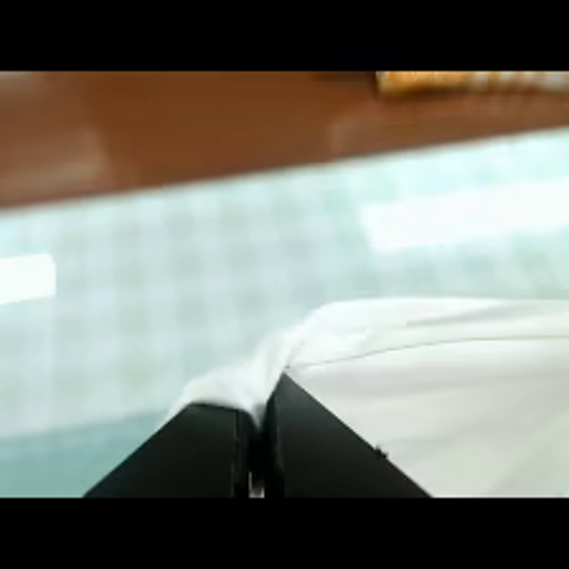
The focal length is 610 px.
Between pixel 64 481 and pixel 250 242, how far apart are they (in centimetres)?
38.2

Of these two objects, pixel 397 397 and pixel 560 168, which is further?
pixel 560 168

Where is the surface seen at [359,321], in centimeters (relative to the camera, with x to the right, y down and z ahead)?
(11.7, 3.4, 75.8)

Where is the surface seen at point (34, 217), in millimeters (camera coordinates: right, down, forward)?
(-333, -111, 880)

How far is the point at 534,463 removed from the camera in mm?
656

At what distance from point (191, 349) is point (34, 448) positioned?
20.9 cm

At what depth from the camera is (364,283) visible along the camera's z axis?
797 mm

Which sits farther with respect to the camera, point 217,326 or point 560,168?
point 560,168

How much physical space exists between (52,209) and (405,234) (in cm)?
50.7

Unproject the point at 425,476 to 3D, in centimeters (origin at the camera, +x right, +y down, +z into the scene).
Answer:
(16.9, 19.3, 64.4)

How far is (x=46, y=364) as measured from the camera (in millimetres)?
741

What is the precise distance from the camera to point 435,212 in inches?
33.96

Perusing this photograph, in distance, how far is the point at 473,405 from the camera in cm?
69.0

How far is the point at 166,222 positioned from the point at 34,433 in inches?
13.25

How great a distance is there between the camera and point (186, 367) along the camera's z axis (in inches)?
28.85

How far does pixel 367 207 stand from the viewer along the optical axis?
2.859ft

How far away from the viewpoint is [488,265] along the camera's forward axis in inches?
31.75

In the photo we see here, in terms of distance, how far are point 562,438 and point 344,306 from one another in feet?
0.94

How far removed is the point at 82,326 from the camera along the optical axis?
77.1cm

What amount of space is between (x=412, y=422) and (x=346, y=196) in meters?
0.36

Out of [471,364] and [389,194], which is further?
[389,194]
